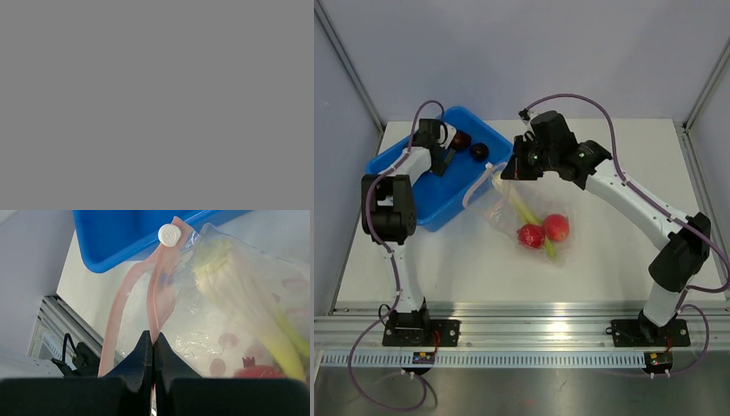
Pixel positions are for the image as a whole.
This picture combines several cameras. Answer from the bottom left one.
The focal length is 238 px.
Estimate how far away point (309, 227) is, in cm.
31.6
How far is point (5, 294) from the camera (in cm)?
61.9
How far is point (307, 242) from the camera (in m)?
0.318
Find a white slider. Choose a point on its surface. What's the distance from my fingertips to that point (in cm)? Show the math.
Where the fingertips would meet: pixel (153, 335), depth ~ 14.9 cm
White slider: pixel (170, 234), depth ~ 17.2 cm
Forward = object depth - fingertip depth = 17.2 - 14.9 = 2.3 cm
Right of the fingertips ~ 1.2 cm
Down from the fingertips ~ -7.1 cm
Straight-line distance = sqrt(forward**2 + right**2 + down**2) = sqrt(2.3**2 + 1.2**2 + (-7.1)**2) = 7.6 cm
